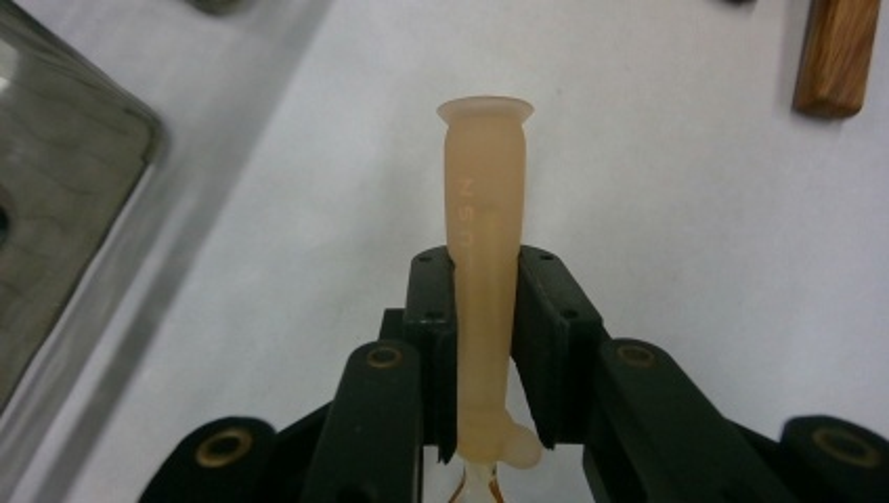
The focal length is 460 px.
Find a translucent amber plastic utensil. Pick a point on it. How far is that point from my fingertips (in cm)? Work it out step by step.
Where the fingertips would meet: at (485, 277), depth ≈ 11.2 cm
Translucent amber plastic utensil: at (485, 135), depth ≈ 7.8 cm
Forward = object depth - fingertip depth = 7.8 - 11.2 = -3.4 cm
Right of the fingertips ≈ -0.3 cm
Down from the fingertips ≈ -2.7 cm
Straight-line distance = sqrt(forward^2 + right^2 + down^2) = sqrt((-3.4)^2 + (-0.3)^2 + (-2.7)^2) = 4.4 cm
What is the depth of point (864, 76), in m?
0.134
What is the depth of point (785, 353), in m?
0.132
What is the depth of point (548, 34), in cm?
14.2
